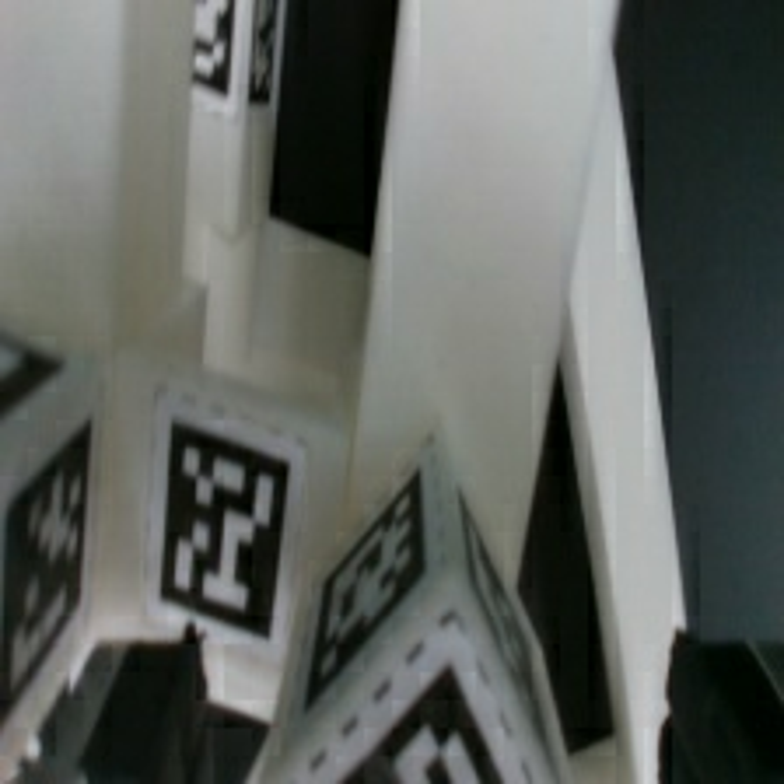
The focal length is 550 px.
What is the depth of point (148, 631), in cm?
10.1
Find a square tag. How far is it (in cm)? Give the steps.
Pixel: (225, 491)
Endpoints: (151, 513), (294, 528)
Span in pixels = √((294 − 151)² + (528 − 513)²) = 144 px
True span ≈ 2.5 cm
Depth = focal length × true span / span in pixels = 550 × 2.5 / 144 = 9.5 cm
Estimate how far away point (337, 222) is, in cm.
18.7
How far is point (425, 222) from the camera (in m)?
0.087
